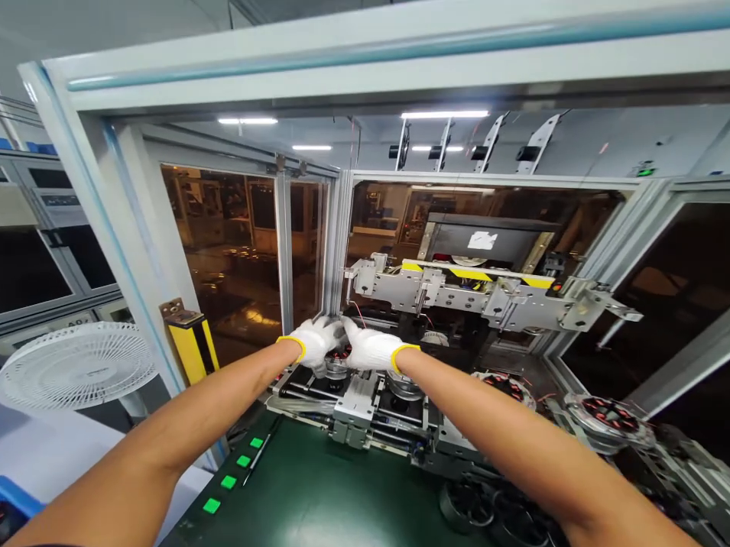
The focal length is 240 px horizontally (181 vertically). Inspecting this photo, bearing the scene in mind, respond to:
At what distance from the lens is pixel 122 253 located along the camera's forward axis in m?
0.241

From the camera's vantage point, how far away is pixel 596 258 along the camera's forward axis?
89.9 centimetres

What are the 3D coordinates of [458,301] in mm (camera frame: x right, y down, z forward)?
(227, 89, 616)

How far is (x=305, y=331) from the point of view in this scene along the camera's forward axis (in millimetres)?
447

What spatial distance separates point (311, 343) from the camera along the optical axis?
408 mm

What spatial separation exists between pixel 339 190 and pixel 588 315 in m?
0.846

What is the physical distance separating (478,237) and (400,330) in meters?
0.399

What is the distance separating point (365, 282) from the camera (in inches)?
24.45

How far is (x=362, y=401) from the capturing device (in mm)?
395

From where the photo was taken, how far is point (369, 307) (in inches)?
40.76

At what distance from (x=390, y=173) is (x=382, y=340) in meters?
0.831

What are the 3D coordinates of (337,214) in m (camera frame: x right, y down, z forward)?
(-0.114, -0.313, 0.945)

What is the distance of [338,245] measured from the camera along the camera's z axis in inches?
40.72

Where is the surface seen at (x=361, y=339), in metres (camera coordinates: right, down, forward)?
(-0.007, 0.143, 0.394)

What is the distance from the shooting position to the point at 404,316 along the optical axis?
28.28 inches

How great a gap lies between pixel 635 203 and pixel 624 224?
8.1 centimetres
